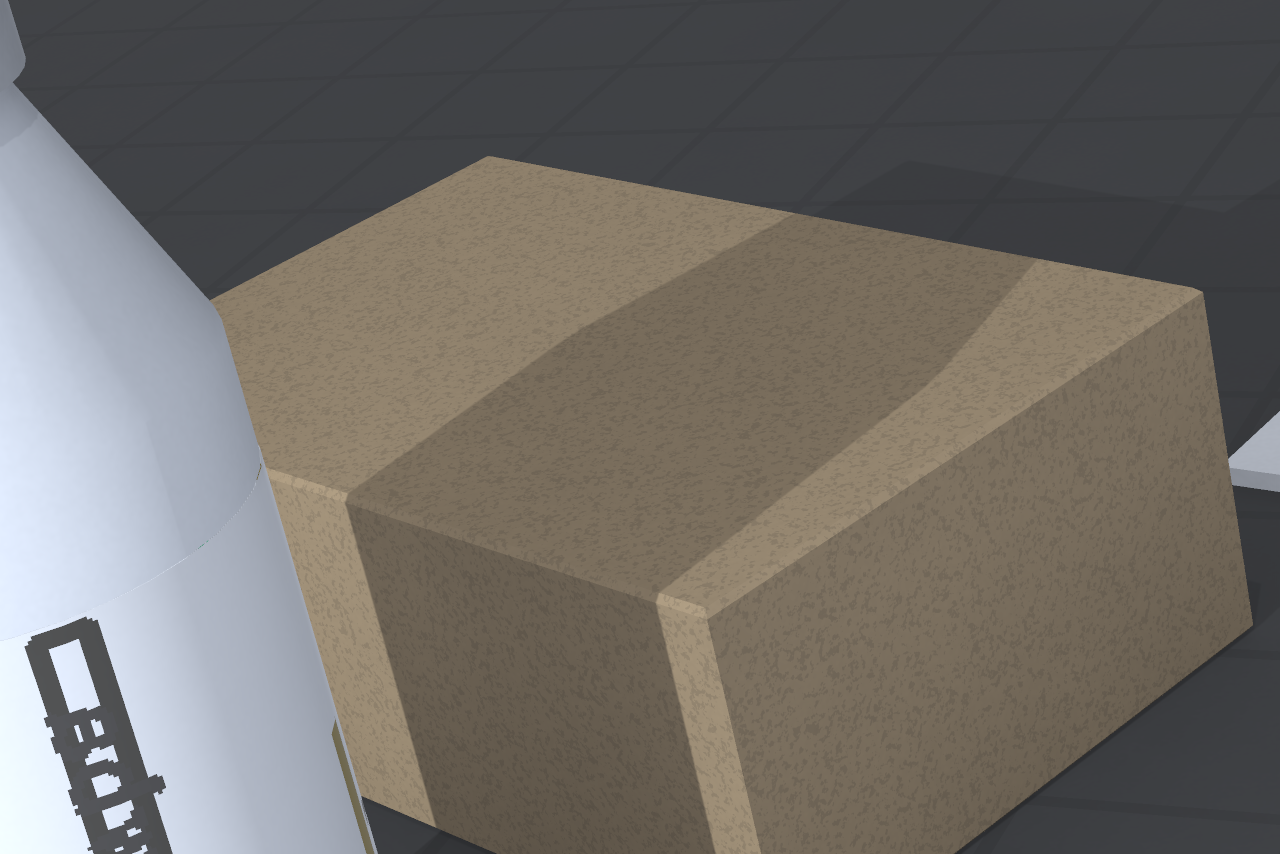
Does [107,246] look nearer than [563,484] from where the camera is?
Yes

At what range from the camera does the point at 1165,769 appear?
38.1 centimetres

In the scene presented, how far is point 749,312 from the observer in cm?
40.6

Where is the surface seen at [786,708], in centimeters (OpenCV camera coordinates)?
(1.6, 3.0, 34.9)

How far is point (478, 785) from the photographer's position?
15.34 inches

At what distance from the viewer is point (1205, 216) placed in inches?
20.61

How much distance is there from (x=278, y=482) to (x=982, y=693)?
8.9cm

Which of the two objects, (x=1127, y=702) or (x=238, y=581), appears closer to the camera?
(x=238, y=581)

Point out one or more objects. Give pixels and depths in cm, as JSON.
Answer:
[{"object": "box", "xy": [729, 514], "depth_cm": 35.8}]

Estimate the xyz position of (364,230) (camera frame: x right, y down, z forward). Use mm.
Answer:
(-39, -28, 462)

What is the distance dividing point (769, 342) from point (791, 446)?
30 millimetres

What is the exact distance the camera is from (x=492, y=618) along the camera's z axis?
37.0 centimetres

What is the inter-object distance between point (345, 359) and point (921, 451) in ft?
0.300

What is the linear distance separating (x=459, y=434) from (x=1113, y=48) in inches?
9.74

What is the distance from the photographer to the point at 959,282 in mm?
401

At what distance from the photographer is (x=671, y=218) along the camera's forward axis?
0.441m

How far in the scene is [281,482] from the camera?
39.2 cm

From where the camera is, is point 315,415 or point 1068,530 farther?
point 315,415
